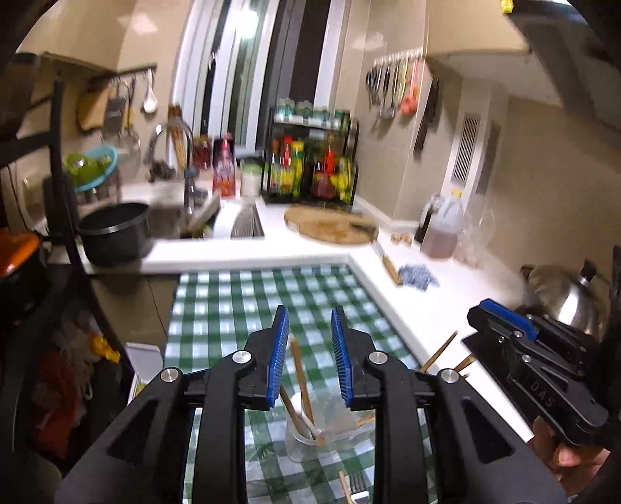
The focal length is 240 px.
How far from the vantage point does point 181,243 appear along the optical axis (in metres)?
0.612

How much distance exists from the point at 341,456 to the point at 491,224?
0.787m

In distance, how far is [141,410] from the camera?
0.046m

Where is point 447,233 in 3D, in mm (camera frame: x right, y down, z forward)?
(451, -61, 702)

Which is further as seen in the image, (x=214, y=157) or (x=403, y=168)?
(x=214, y=157)

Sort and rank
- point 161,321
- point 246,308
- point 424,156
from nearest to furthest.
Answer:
point 246,308 → point 161,321 → point 424,156

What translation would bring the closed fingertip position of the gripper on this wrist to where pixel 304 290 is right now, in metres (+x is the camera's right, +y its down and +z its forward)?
(-0.018, 0.062, 0.469)

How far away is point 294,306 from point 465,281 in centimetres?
54.4

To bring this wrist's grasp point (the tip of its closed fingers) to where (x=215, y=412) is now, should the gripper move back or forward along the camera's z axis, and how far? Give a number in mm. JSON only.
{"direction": "back", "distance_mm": 79}

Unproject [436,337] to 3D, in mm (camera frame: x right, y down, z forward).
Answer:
(258, 178, 425)

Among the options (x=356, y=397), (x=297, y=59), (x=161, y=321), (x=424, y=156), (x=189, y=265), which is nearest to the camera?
(x=356, y=397)

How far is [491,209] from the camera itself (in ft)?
2.421

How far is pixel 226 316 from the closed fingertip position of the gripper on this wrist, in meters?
0.408

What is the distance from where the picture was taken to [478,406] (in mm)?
49

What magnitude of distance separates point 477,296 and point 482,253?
29.9 cm

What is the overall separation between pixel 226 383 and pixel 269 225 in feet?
2.484

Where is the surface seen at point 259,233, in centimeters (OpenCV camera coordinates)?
(-16.5, -6.1, 74.8)

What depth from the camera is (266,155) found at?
3.172 feet

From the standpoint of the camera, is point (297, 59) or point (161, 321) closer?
point (161, 321)

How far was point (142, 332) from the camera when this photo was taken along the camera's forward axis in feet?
2.031

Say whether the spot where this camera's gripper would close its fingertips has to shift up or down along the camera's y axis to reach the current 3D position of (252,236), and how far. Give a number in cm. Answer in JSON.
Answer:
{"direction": "up", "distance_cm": 8.3}

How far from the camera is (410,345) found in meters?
0.442

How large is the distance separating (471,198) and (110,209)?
3.919ft

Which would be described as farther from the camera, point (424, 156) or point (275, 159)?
point (275, 159)

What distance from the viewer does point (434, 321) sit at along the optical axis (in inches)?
18.57

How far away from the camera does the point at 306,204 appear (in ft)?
3.217

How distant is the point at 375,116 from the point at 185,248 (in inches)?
34.40
